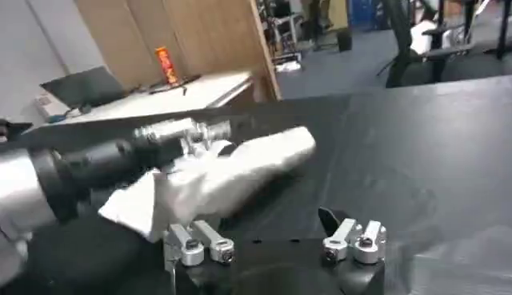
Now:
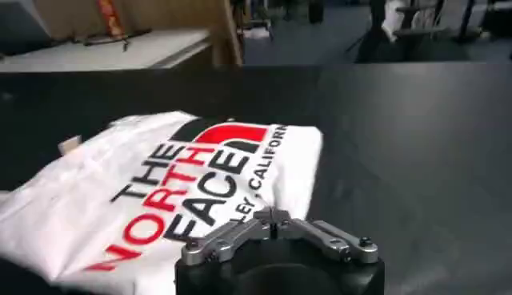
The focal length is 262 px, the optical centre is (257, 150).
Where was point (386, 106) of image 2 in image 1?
[403, 120]
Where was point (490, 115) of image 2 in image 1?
[485, 119]
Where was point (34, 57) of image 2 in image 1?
[112, 106]
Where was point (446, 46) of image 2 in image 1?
[478, 61]
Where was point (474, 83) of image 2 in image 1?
[477, 96]
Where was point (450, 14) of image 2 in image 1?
[486, 26]
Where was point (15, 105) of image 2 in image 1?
hidden
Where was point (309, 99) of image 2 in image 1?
[341, 120]
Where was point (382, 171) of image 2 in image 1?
[398, 164]
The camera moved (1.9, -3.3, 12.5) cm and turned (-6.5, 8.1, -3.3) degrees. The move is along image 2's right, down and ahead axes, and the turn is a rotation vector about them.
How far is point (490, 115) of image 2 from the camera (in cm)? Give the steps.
Same point in image 1: (485, 119)
Lens distortion: small
With the camera's turn undone = (485, 119) rotated by (6.5, -8.1, 3.3) degrees = (432, 104)
Disparity in x = 432 - 490 = -58 px
Pixels from centre = 432 - 257 = 175 px
Depth = (focal length × move right - pixels from centre × move ahead) / disparity = (262 × 1.9 - 175 × 12.5) / (-58) = (497.8 - 2187.5) / (-58) = -1689.7 / (-58) = 29.1 cm
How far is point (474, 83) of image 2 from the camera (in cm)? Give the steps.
Same point in image 1: (477, 96)
Lens distortion: small
With the camera's turn undone = (477, 96) rotated by (6.5, -8.1, 3.3) degrees = (428, 82)
Disparity in x = 428 - 474 = -46 px
Pixels from centre = 428 - 257 = 171 px
Depth = (focal length × move right - pixels from centre × move ahead) / disparity = (262 × 1.9 - 171 × 12.5) / (-46) = (497.8 - 2137.5) / (-46) = -1639.7 / (-46) = 35.6 cm
